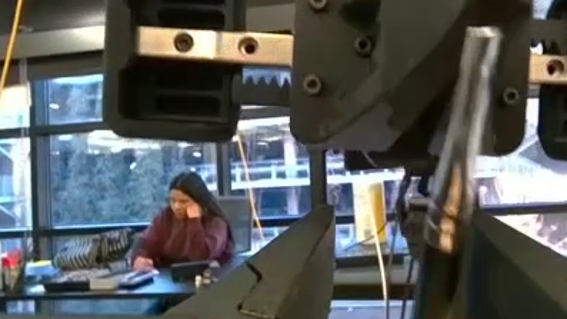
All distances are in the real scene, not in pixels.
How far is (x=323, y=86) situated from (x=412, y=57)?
44 mm

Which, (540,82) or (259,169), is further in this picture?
(259,169)

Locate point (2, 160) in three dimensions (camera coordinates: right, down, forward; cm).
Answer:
(-221.3, 0.6, 402.6)

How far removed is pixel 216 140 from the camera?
15.4 cm

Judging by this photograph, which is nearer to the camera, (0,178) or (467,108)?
(467,108)

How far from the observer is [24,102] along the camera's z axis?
3.97 meters

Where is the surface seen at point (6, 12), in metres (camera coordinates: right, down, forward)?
(-2.083, -1.125, 3.799)

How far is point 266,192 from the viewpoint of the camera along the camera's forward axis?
357.4 cm

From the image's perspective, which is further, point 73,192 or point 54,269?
point 73,192

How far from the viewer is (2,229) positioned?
13.163 ft

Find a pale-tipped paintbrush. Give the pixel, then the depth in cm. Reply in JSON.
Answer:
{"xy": [454, 155], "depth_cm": 8.9}

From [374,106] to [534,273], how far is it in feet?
0.18

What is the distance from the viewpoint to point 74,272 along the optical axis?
2.42 meters

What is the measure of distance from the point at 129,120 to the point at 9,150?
14.435ft

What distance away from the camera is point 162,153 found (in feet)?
12.26

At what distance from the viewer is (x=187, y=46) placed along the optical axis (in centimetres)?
15.3

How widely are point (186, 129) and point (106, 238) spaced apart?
9.248 feet

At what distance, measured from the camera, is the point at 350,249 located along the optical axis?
132.7 centimetres
